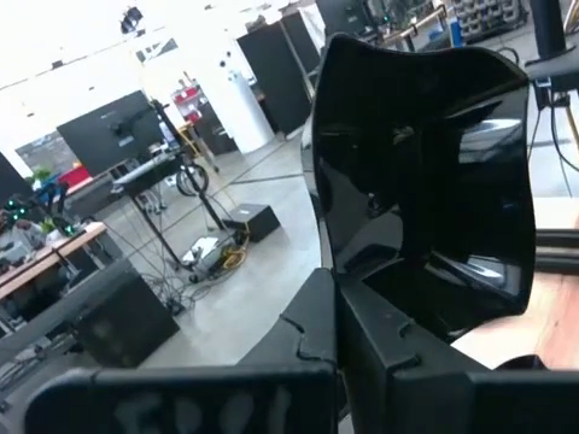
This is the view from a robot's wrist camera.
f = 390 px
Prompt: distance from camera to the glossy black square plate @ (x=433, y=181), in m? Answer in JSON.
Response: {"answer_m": 0.14}

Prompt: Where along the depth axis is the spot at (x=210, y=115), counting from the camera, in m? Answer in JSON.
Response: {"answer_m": 5.59}

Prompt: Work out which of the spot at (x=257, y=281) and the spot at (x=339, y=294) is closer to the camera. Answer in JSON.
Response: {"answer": "spot at (x=339, y=294)"}

